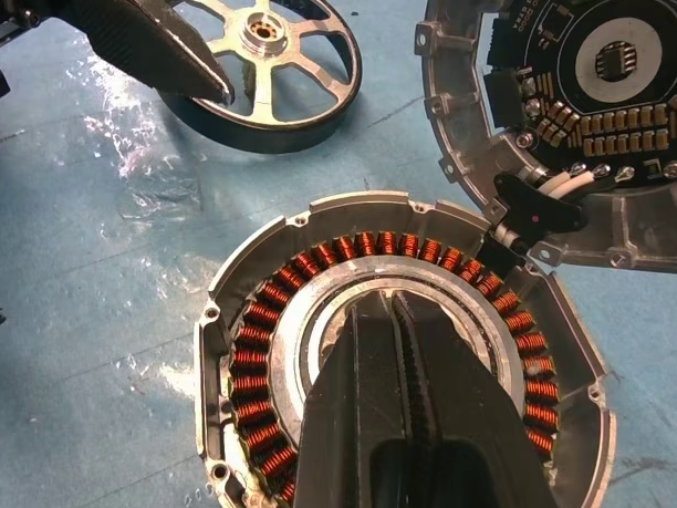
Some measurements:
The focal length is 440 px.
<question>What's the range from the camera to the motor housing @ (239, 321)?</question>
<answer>Approximately 11.2 cm.</answer>
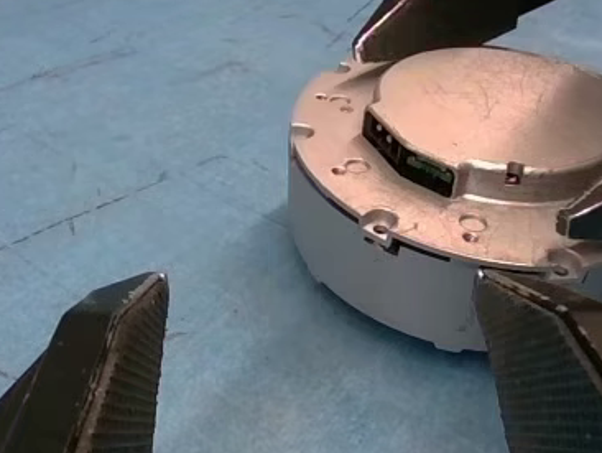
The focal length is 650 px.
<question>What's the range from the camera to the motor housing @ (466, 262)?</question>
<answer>Approximately 12.4 cm.</answer>
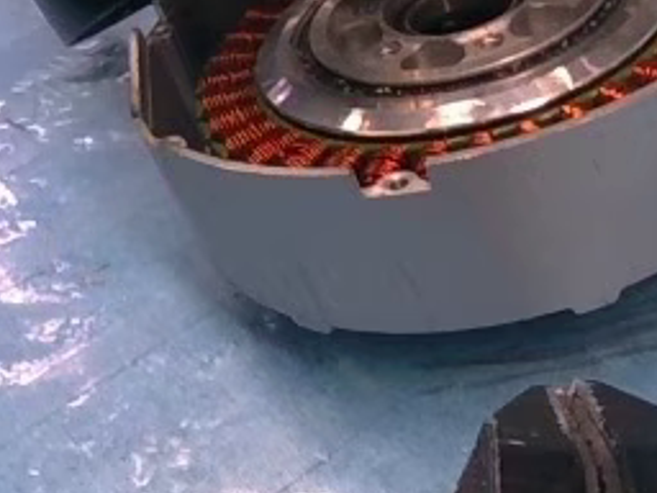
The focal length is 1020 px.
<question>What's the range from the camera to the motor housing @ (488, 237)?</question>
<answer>Approximately 10.6 cm.</answer>
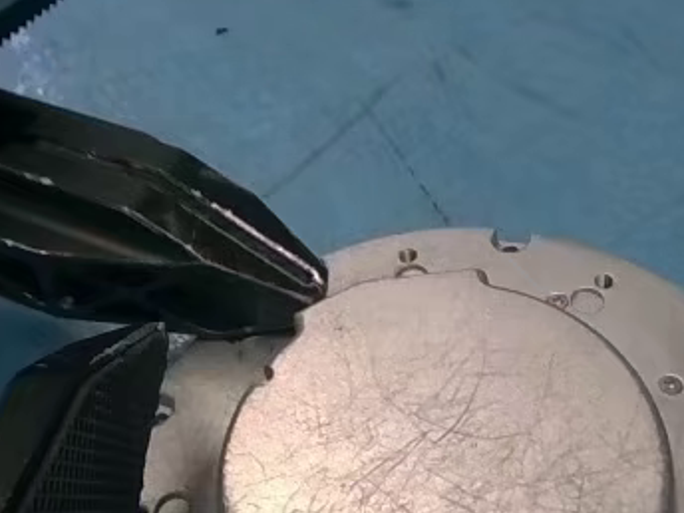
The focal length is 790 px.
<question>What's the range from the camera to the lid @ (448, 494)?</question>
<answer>Approximately 9.2 cm.</answer>
